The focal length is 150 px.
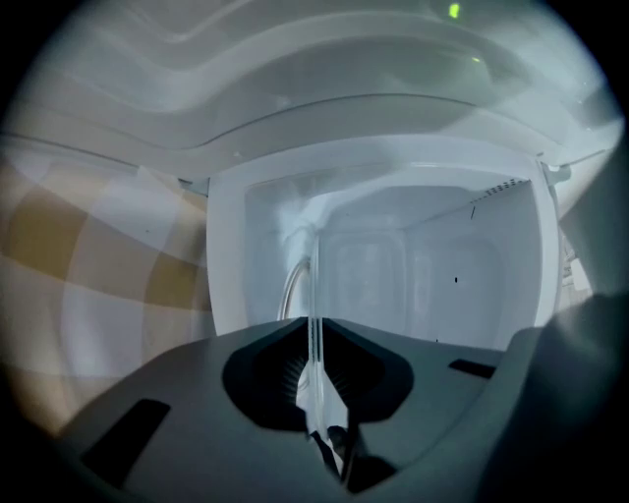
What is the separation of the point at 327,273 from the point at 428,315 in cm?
21.1

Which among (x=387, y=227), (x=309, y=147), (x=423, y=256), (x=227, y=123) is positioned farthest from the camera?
(x=387, y=227)

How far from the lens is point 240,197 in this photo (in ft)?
0.238

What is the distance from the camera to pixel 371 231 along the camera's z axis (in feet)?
0.952

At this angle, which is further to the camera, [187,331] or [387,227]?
[387,227]

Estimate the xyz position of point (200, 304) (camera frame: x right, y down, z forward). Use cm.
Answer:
(-7.5, 3.6, 8.2)

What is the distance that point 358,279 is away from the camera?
31.1 centimetres

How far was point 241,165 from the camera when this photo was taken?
66mm

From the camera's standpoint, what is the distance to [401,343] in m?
0.057

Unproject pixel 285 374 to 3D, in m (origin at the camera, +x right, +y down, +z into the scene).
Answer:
(-0.016, 0.072, 0.070)

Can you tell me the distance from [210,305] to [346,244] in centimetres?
27.1

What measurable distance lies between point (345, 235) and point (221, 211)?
0.264m

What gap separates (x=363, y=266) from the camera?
0.308 metres

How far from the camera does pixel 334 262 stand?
0.321 metres

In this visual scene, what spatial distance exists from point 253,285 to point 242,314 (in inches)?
0.70

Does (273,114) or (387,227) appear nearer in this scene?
(273,114)

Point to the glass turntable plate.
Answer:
(314, 286)

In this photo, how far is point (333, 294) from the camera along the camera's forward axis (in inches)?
12.57
